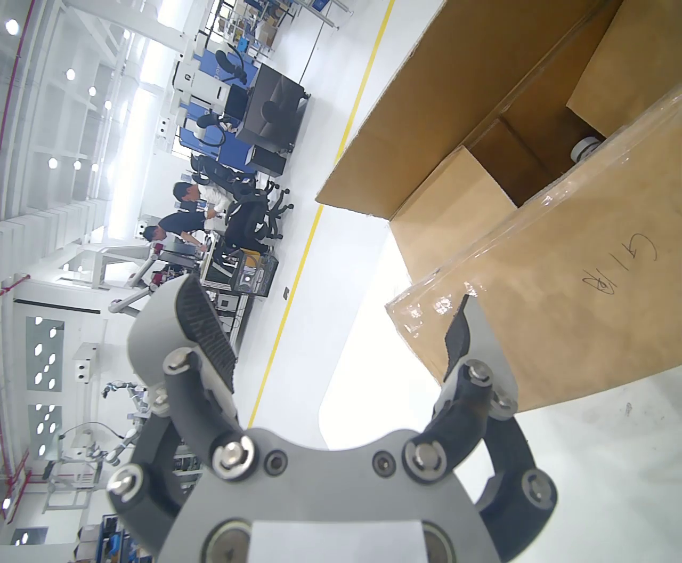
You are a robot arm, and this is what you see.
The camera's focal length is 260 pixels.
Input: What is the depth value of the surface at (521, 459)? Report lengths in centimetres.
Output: Its depth is about 6.8 cm.
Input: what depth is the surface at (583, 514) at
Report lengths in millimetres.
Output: Close to 227 mm.
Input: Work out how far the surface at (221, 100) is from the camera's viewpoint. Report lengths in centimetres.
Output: Roughly 307.4 cm.
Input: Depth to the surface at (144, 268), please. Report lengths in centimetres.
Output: Looks like 339.9 cm.
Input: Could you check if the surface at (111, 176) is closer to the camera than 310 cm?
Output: no
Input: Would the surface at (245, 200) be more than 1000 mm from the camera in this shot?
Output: yes
